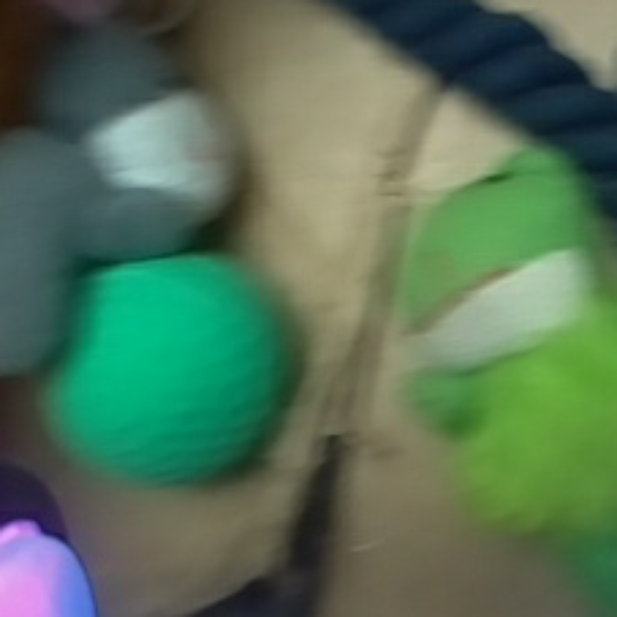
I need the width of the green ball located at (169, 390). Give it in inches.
Best guess: 1.4 inches.
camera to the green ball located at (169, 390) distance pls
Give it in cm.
About 14.4 centimeters.
